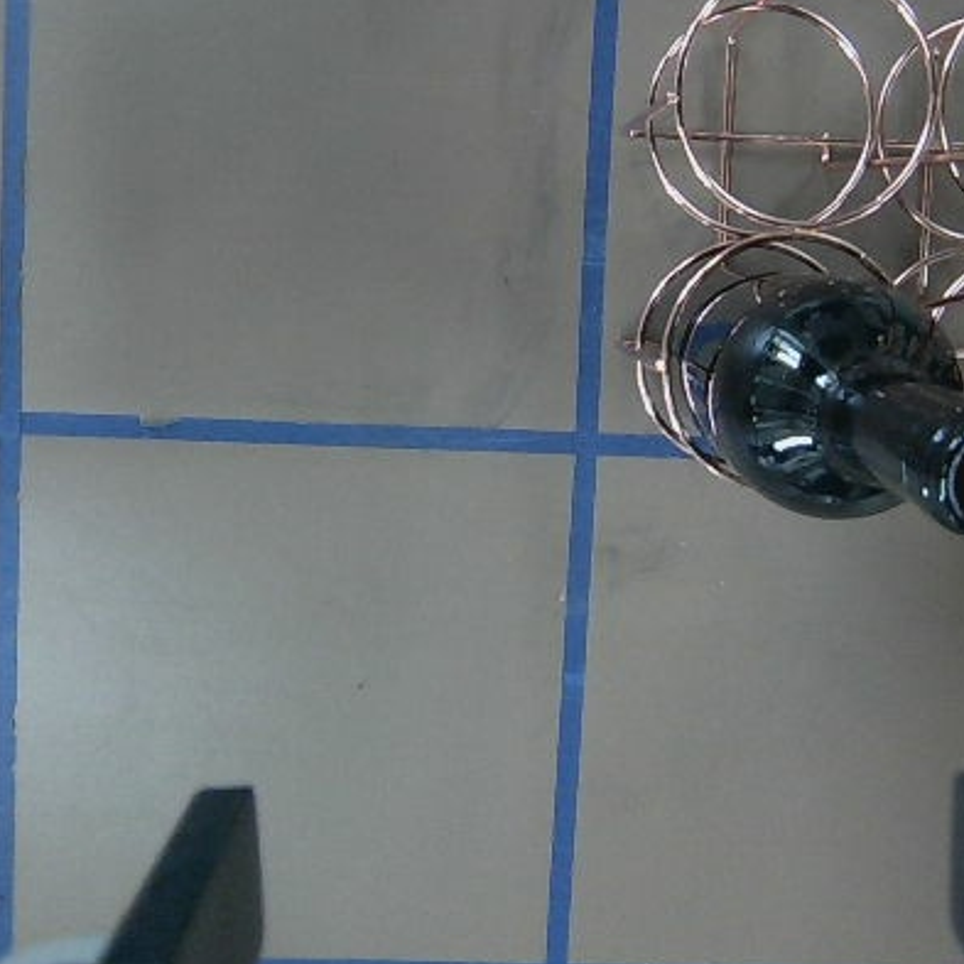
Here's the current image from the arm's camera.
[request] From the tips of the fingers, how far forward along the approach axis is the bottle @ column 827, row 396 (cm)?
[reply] 15.1
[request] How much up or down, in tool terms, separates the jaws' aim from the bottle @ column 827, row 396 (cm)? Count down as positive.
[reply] -4.1
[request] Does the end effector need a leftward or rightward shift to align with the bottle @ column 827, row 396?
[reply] right
